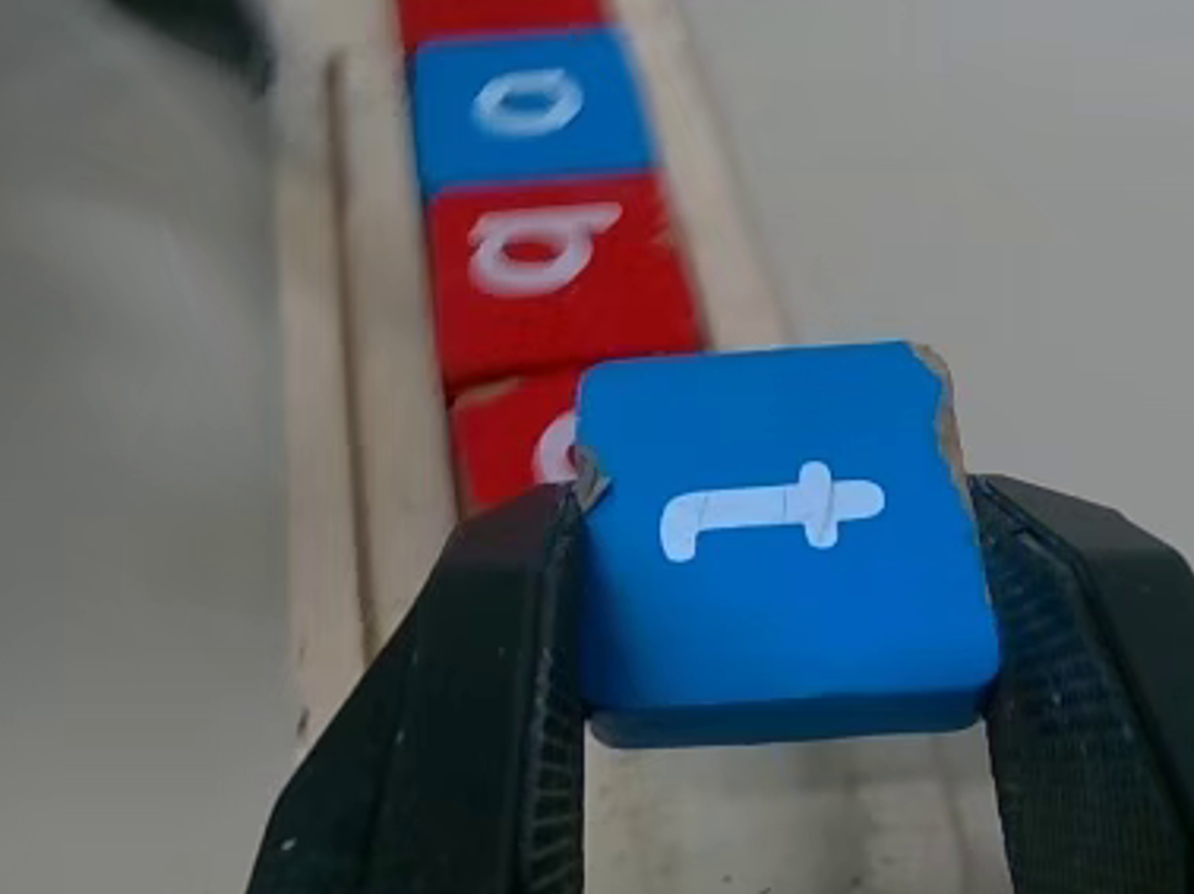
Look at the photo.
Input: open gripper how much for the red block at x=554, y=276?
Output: To fit around the red block at x=554, y=276, the fingers should spread 3.0 centimetres.
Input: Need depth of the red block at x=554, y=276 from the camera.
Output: The red block at x=554, y=276 appears at a camera distance of 15.3 centimetres.
